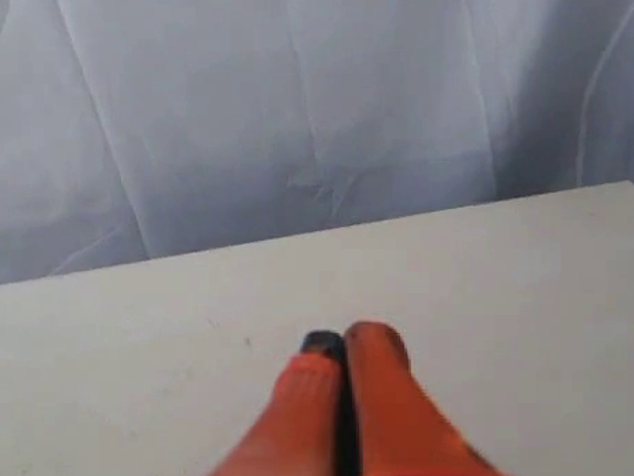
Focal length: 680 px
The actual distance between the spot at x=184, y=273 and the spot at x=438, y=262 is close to 27.8 cm.
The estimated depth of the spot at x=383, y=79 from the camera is 80.3 cm.
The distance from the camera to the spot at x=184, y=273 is 75.9 cm.
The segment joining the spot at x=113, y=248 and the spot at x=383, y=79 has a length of 42.1 cm.
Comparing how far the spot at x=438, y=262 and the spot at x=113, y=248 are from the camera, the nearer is the spot at x=438, y=262.
